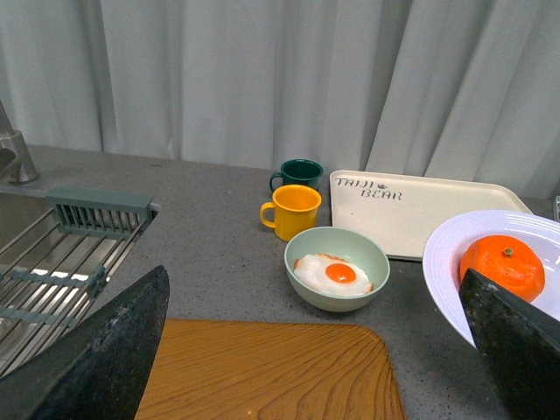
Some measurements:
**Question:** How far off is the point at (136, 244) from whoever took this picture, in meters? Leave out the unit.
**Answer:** 0.533

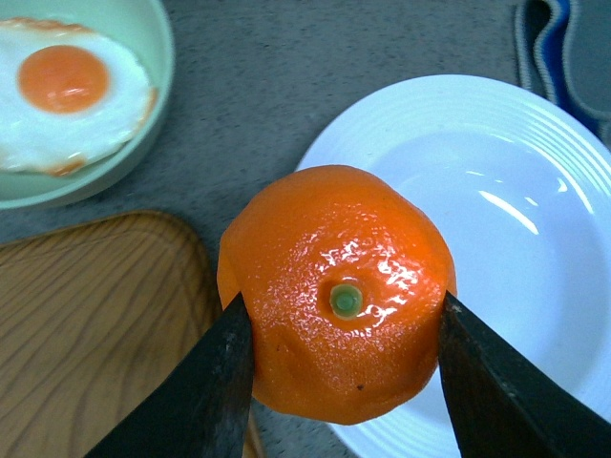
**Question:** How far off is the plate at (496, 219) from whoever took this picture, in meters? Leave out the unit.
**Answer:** 0.229

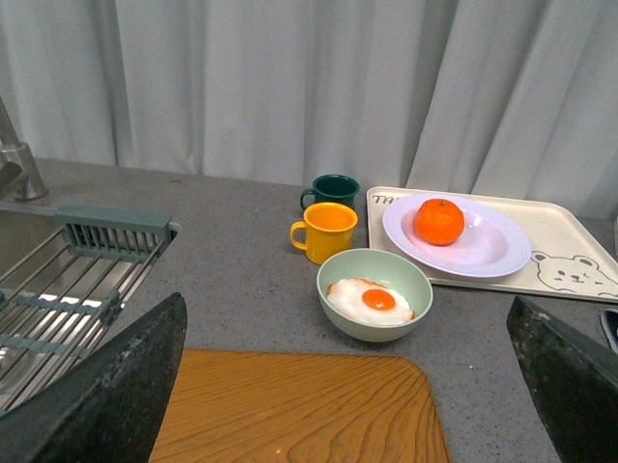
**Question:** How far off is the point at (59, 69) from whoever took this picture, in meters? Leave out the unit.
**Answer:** 0.690

